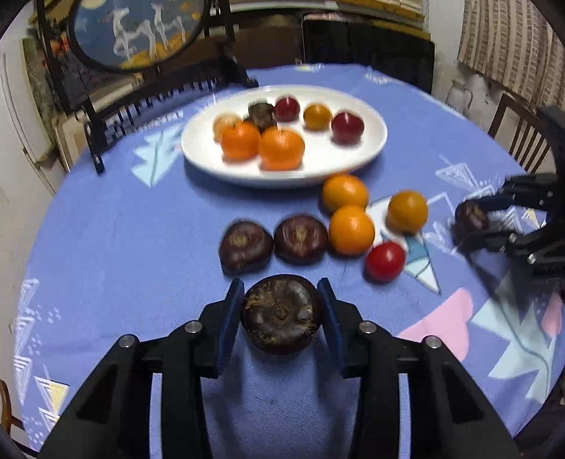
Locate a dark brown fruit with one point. (281, 314)
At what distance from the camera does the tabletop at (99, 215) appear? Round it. Approximately 8in
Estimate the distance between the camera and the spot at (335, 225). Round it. Approximately 6in
